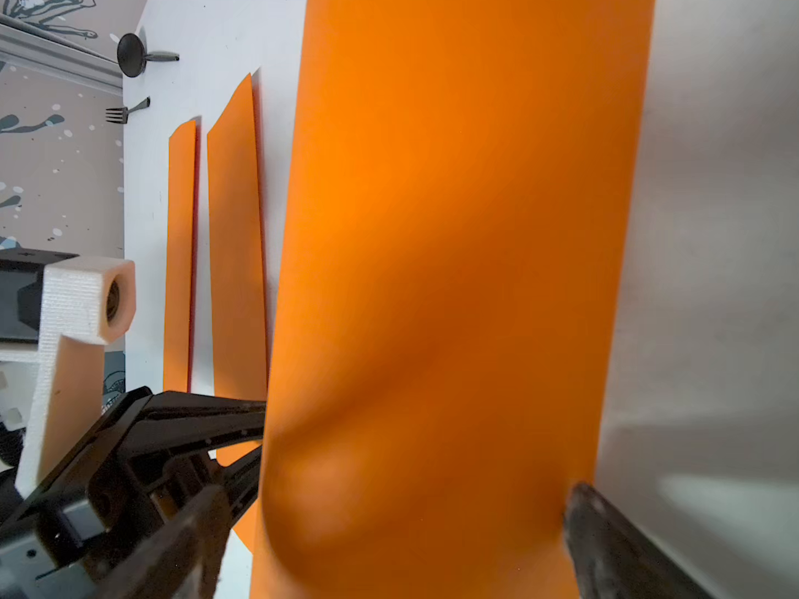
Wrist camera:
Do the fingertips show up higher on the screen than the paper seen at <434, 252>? no
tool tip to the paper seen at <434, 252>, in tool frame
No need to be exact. right by 0 in / up by 2 in / forward by 1 in
